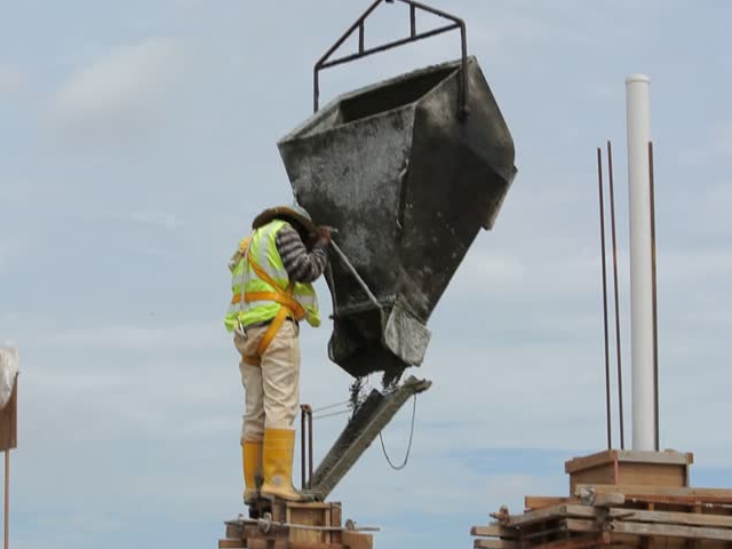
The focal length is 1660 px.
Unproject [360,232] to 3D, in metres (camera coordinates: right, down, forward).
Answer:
(-0.04, -0.36, 14.23)

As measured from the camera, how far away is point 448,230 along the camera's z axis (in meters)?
14.5

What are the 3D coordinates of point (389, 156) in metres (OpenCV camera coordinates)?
(0.20, -0.99, 13.97)

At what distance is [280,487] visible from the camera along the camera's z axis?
13.5 meters

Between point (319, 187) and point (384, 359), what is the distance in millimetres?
1603

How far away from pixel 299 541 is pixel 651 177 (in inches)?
165

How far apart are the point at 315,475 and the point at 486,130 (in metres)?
3.34

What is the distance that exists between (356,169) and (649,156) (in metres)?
2.46

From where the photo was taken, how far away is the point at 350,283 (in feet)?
47.1

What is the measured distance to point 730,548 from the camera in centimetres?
1309

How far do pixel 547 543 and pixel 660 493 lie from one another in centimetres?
97

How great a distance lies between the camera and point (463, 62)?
1421 cm

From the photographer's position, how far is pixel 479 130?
14.5 meters

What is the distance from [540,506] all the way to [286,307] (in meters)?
2.60

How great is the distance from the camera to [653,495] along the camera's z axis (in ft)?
42.0

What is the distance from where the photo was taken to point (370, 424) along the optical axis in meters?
14.4

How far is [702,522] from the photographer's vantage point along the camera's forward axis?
12.8 meters

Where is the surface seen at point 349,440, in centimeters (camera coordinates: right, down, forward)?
(-14, 144, 1443)
